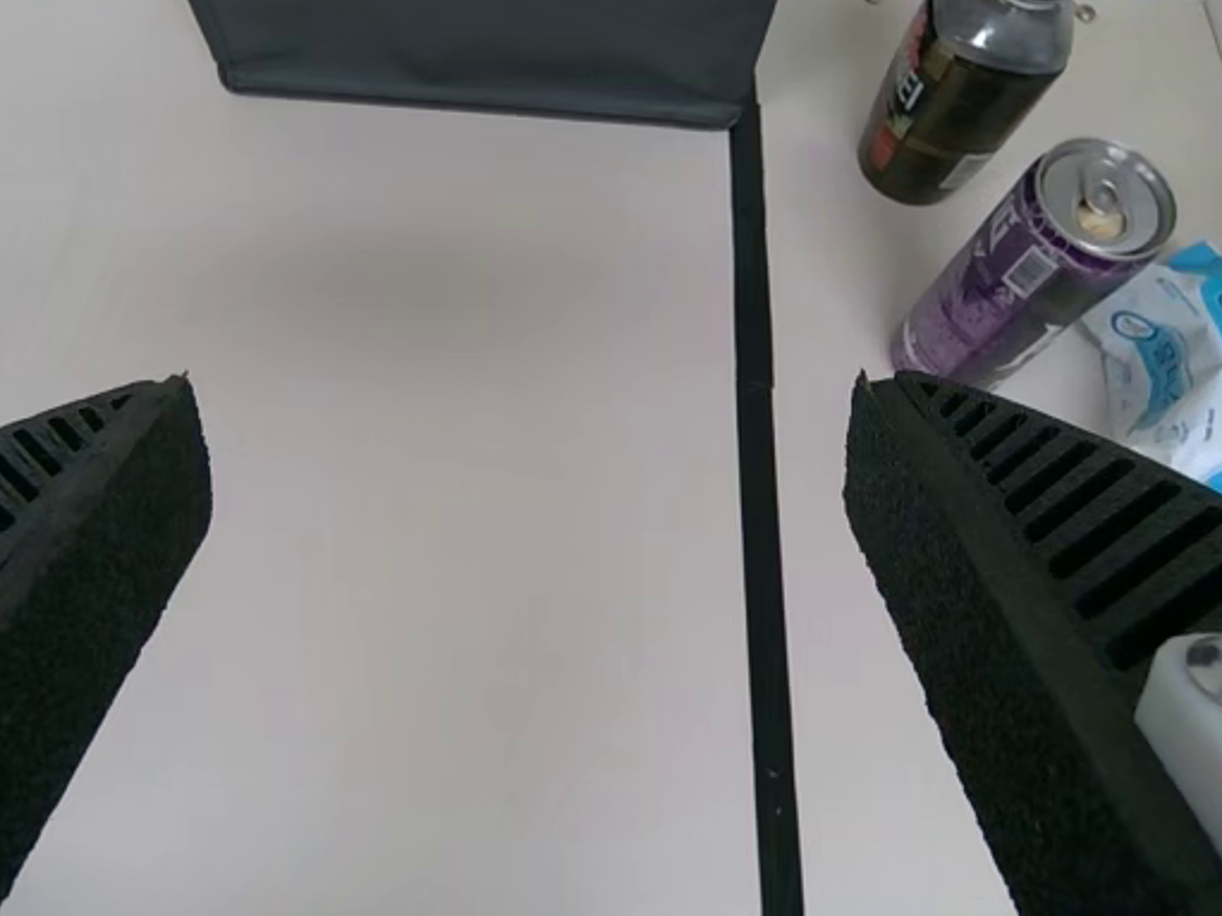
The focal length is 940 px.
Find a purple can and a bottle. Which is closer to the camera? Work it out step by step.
Purple can: at (1022, 271), depth ≈ 37.0 cm
Bottle: at (972, 65), depth ≈ 43.0 cm
Comparison: 37.0 < 43.0
Closer: purple can
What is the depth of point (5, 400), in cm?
44.5
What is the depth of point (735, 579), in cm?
43.4
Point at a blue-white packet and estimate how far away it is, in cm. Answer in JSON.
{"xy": [1218, 376], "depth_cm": 41.5}
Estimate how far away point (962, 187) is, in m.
0.540
